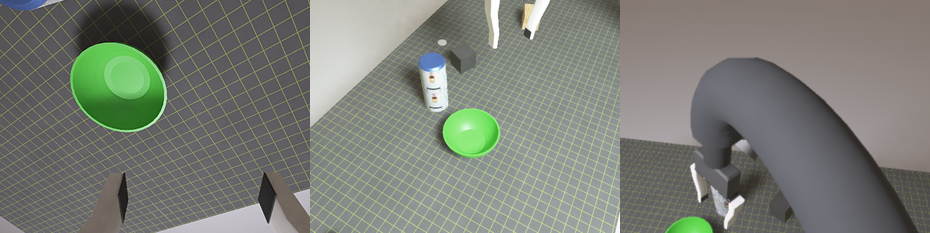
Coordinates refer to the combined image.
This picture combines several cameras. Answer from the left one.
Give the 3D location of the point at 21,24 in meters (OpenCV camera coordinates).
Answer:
(-0.159, -0.110, 0.303)

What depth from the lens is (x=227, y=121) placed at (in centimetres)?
32.6

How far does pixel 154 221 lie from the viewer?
47.8cm

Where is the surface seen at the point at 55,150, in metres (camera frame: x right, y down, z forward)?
(-0.165, 0.056, 0.412)

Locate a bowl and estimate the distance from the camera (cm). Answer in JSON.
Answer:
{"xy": [119, 86], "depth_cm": 32.2}

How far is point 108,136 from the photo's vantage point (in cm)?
37.7

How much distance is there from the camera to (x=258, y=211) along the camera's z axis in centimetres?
145.3

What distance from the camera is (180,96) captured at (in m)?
0.318

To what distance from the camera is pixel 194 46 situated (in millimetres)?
281

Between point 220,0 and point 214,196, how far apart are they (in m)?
0.306

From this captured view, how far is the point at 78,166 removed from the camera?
426 mm

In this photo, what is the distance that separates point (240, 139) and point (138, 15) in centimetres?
21.2

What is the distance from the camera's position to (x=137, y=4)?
0.268m
